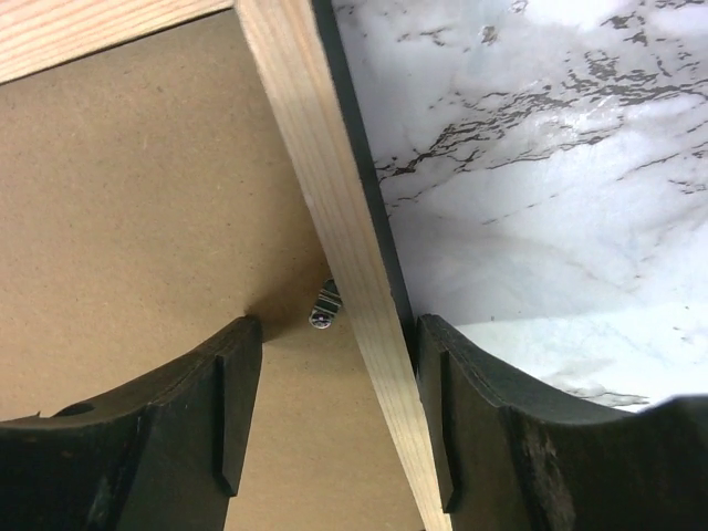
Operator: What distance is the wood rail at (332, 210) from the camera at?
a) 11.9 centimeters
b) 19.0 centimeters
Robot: a
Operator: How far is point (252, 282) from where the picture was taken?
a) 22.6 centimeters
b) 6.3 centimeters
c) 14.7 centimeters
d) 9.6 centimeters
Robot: c
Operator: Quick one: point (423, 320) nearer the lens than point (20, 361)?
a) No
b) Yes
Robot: b
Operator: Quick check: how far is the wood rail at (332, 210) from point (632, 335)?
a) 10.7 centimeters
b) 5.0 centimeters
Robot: a
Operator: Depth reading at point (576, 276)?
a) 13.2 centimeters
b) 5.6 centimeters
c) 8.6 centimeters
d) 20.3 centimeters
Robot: a
